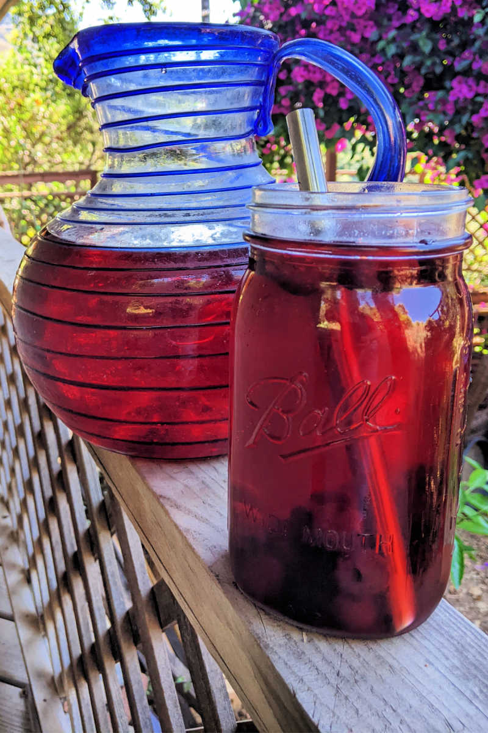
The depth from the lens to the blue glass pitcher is 0.498 m.
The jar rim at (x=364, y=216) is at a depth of 0.366 m.
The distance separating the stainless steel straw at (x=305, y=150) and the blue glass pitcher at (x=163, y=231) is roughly 0.115 m.
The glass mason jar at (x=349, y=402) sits 0.376 m from the camera.
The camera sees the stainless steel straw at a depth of 0.407 m.
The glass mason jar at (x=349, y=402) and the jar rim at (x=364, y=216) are 0.070 m apart.
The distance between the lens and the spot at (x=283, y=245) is 0.384 m.
